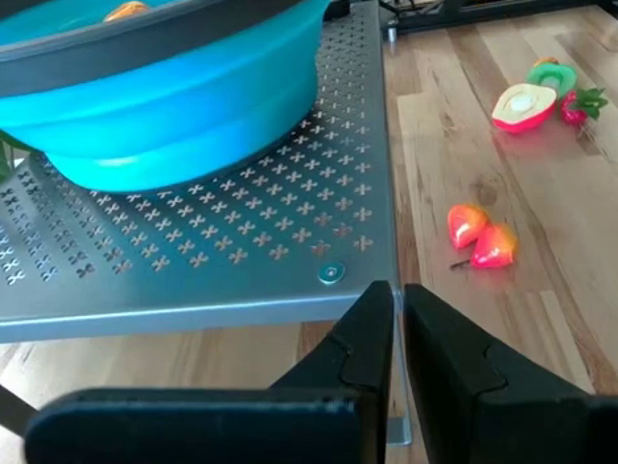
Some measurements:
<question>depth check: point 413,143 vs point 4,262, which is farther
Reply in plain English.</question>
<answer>Looks like point 413,143.</answer>
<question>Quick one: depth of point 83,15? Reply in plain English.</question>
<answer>It's about 26.8 cm away.</answer>
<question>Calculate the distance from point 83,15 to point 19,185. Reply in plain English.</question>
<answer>My estimate is 10.8 cm.</answer>
